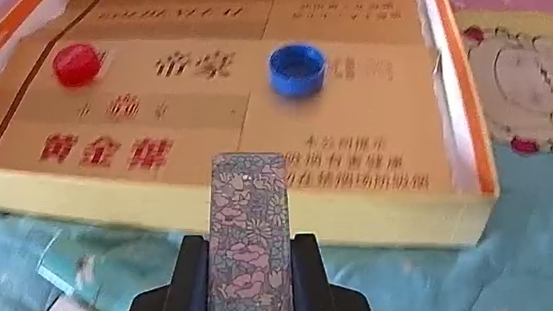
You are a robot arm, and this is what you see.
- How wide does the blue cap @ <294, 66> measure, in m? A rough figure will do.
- ~0.03 m
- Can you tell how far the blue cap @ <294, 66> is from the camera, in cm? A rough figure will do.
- ~28 cm
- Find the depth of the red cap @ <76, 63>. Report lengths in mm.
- ~288 mm
